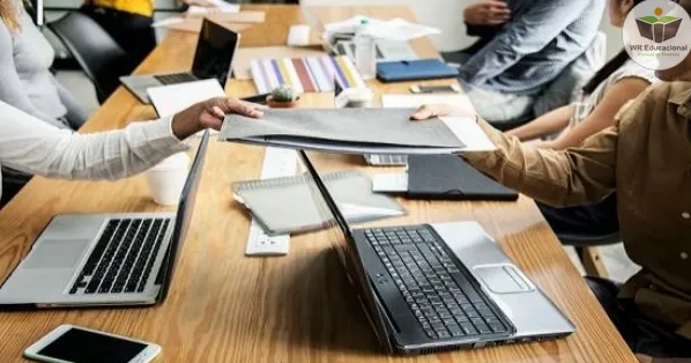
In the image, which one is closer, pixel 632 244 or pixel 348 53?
pixel 632 244

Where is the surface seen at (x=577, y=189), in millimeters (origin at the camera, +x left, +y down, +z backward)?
(-455, 15, -1301)

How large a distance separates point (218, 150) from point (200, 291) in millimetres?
604

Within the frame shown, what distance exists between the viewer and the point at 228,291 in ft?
3.33

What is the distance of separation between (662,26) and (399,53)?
1125 millimetres

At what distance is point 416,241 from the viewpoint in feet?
3.68

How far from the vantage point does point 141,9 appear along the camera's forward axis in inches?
126

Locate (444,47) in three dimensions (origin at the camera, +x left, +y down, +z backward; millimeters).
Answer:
(-648, -876, -4342)

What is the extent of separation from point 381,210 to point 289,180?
0.22 m

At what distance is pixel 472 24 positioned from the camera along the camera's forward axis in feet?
9.32

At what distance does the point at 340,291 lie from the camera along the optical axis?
3.34 feet

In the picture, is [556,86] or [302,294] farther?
[556,86]

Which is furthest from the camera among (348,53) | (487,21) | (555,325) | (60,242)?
(487,21)

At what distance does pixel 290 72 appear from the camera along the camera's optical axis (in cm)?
211

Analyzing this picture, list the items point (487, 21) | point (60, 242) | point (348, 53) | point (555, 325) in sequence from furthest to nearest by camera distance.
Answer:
point (487, 21) → point (348, 53) → point (60, 242) → point (555, 325)

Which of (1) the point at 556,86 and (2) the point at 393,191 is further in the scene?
(1) the point at 556,86

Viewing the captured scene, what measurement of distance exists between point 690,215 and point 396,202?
0.54 meters

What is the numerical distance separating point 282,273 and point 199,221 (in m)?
0.25

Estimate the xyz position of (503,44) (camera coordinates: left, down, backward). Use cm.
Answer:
(-58, -50, -244)

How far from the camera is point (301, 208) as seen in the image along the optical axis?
49.2 inches

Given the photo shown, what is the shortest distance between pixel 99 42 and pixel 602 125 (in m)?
1.82

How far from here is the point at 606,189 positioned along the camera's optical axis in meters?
1.32

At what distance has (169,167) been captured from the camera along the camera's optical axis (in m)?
1.26
